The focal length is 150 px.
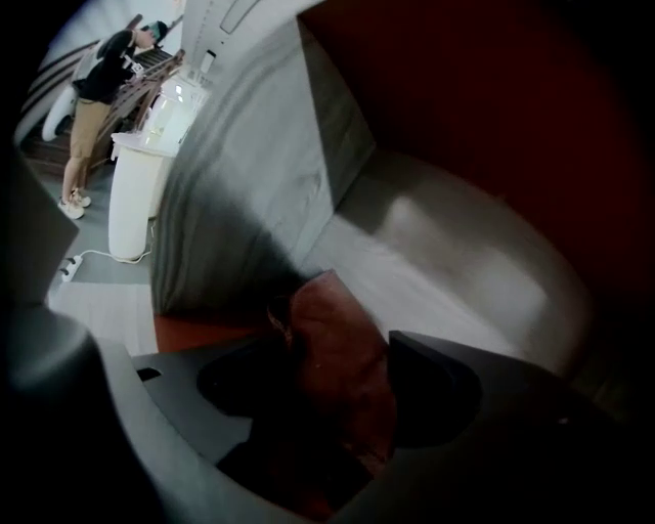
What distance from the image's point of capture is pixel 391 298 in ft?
0.396

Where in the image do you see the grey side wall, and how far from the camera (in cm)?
(266, 185), 8.8 cm

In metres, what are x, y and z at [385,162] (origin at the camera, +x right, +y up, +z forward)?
(0.053, 0.093, 0.129)

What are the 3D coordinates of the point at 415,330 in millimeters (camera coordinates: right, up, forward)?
(69, -57, 109)

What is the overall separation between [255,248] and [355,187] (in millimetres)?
109

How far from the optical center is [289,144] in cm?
8.0

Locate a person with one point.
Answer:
[101, 72]

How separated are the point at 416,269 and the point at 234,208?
0.134 metres

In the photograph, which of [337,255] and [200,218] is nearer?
[200,218]

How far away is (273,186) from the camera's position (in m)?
0.092

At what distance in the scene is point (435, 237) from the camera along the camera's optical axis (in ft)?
0.349

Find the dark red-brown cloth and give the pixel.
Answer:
[334,329]

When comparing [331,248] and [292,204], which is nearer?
[292,204]

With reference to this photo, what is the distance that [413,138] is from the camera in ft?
0.306

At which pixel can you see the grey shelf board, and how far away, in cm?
[441,265], 10.3 cm

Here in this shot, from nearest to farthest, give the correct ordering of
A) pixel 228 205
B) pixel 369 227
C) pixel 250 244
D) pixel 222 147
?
pixel 222 147, pixel 228 205, pixel 250 244, pixel 369 227

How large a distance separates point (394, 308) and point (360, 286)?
0.114ft

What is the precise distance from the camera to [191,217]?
6.6 centimetres

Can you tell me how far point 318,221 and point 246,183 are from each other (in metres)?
0.078

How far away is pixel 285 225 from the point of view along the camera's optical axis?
0.393 ft

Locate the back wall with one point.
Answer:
[481,103]

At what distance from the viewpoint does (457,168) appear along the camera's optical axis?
89 mm
